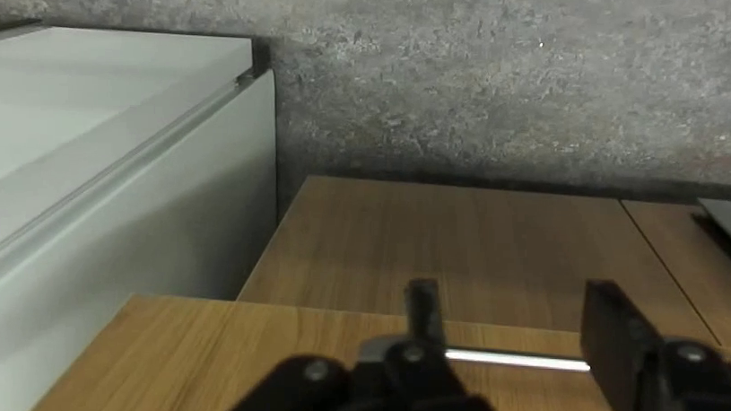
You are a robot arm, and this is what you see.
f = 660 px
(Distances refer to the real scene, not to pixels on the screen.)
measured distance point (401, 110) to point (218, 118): 32.4 cm
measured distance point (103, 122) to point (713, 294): 59.5 cm
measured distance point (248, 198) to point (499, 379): 66.2 cm
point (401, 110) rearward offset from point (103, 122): 48.8 cm
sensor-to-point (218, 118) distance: 79.5 cm
